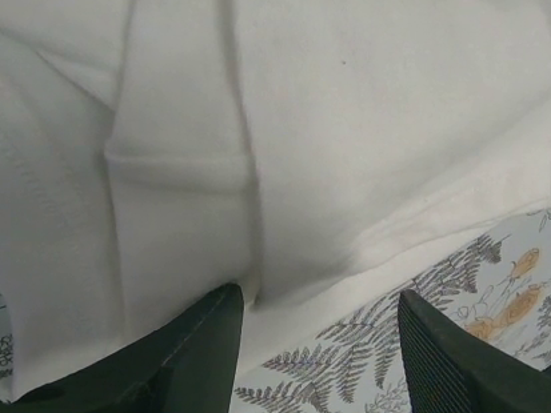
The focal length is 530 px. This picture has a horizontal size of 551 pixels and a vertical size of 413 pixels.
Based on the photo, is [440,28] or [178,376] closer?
[178,376]

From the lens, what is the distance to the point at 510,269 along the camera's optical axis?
0.821 feet

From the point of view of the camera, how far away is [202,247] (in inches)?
5.50

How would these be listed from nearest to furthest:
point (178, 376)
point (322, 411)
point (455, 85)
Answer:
point (178, 376), point (455, 85), point (322, 411)

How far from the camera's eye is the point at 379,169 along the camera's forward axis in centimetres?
13.7

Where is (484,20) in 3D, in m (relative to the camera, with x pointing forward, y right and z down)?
(0.129, 0.052, -0.047)

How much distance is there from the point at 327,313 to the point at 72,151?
0.10 m

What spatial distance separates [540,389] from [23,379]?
5.31 inches

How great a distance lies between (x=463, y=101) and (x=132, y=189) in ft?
0.29

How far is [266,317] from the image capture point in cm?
17.0

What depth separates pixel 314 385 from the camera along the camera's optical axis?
0.22 m

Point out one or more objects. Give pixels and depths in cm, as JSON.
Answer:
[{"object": "off-white t-shirt", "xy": [371, 71], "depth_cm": 12.4}]

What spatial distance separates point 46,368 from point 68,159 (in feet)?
0.22

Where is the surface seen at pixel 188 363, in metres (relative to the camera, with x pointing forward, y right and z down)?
(0.095, -0.016, 0.029)

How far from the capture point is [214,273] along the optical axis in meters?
0.15

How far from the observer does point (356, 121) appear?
12.8 centimetres

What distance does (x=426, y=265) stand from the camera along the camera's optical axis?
18.6cm

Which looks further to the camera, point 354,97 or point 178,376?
point 354,97
